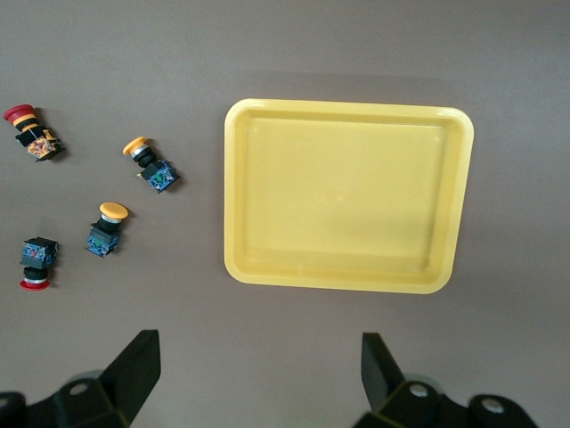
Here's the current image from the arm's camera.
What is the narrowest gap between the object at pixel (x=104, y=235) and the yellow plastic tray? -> 15.3 centimeters
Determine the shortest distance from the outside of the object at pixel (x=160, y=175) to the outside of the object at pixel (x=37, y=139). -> 9.5 centimeters
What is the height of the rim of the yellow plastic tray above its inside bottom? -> 2.6 centimeters
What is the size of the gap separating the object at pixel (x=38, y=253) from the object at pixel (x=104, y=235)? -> 6.4 centimeters
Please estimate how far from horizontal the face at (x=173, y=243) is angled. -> 0°
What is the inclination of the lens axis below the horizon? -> 77°
